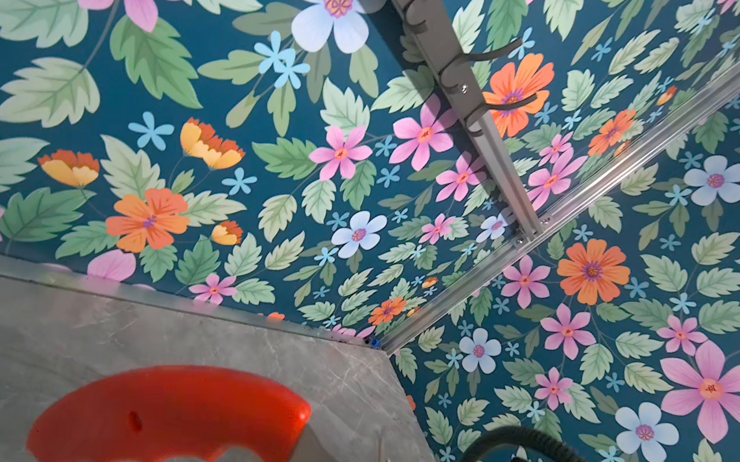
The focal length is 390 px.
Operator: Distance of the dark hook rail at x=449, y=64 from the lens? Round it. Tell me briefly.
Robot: Roughly 0.38 m.
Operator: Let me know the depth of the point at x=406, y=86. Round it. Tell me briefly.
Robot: I'd estimate 0.44 m.
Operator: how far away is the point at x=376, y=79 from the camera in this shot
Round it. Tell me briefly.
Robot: It's about 0.41 m away.
